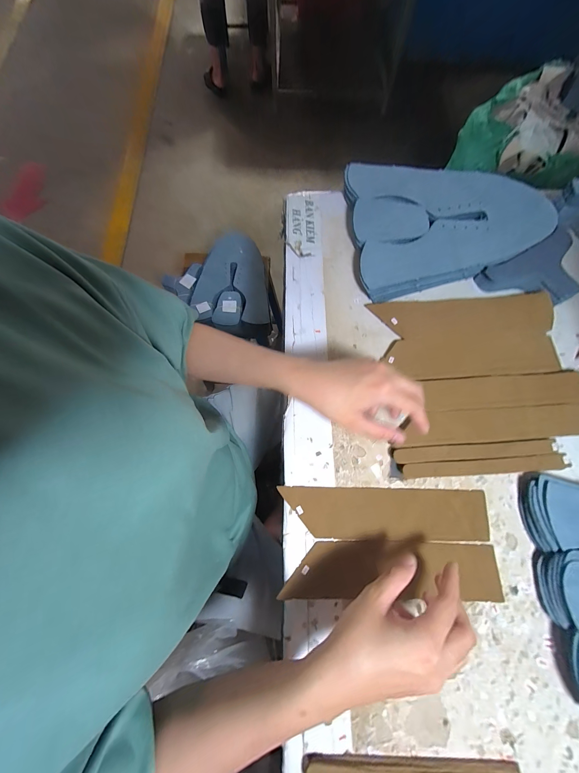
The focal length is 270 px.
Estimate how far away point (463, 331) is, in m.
0.357
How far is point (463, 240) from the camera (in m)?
0.387
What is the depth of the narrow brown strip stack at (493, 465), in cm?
32.0
